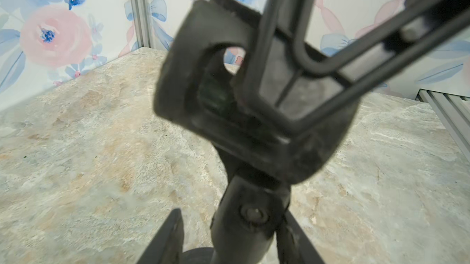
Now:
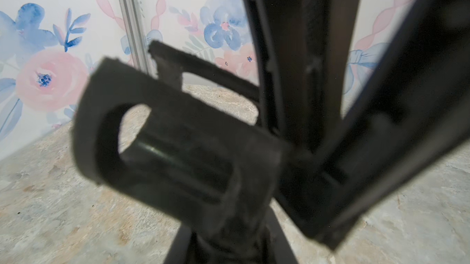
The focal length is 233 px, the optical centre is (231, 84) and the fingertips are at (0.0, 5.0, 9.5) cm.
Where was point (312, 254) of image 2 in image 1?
[297, 213]
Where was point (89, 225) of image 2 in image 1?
[93, 173]
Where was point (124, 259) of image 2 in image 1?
[126, 204]
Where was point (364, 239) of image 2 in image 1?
[344, 205]
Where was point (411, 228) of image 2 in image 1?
[386, 200]
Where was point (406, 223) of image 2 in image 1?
[382, 196]
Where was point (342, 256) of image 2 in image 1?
[322, 217]
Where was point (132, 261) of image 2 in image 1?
[133, 206]
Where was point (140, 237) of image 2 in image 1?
[140, 187]
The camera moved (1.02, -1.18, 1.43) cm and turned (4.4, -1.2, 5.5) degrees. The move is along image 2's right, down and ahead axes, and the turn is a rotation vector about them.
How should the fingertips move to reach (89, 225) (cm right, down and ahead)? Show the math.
Same point in image 1: (93, 173)
Lens distortion: small, but non-square pixels can throw off triangulation
Depth: about 26.9 cm
Right of the camera: about -16.4 cm
Down from the camera: about 15.3 cm
Offset = (right, down, depth) - fingertips = (-16.4, 15.3, 26.9) - (0.0, 5.0, 9.5) = (-16.4, 10.3, 17.4) cm
Would closing now pinch that exact spot? no
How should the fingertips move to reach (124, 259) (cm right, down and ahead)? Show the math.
Same point in image 1: (126, 204)
Lens distortion: small, but non-square pixels can throw off triangulation
Depth: about 23.3 cm
Right of the camera: about -10.7 cm
Down from the camera: about 16.4 cm
Offset = (right, down, depth) - fingertips = (-10.7, 16.4, 23.3) - (0.0, 5.0, 9.5) = (-10.7, 11.4, 13.8) cm
Would closing now pinch that exact spot? no
